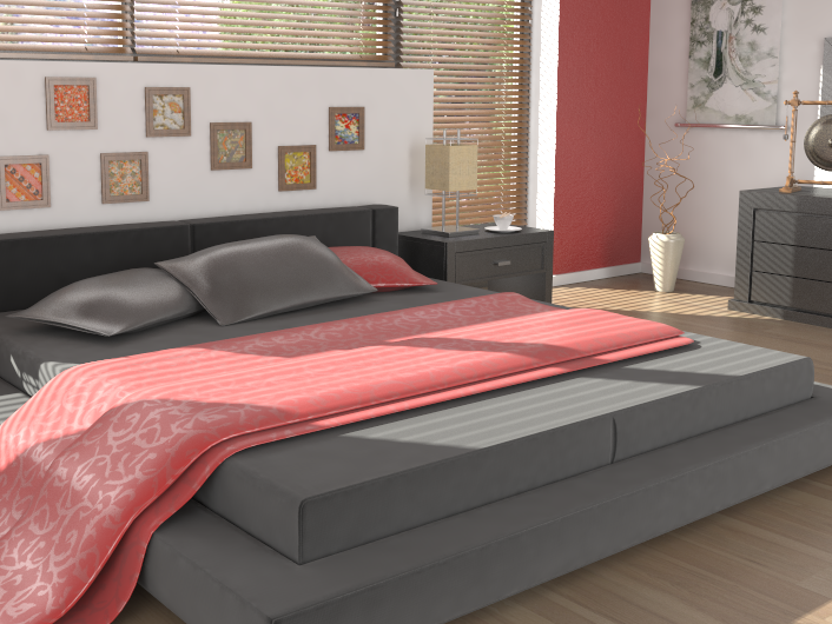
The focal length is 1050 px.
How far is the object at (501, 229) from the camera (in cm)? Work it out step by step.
Opposite edges: (485, 228), (521, 228)
Physical size ≈ 17.8 cm
Size in pixels = 521 - 485 = 36 px
Depth = focal length × physical size / size in pixels = 1050 × 17.8 / 36 = 519.2 cm
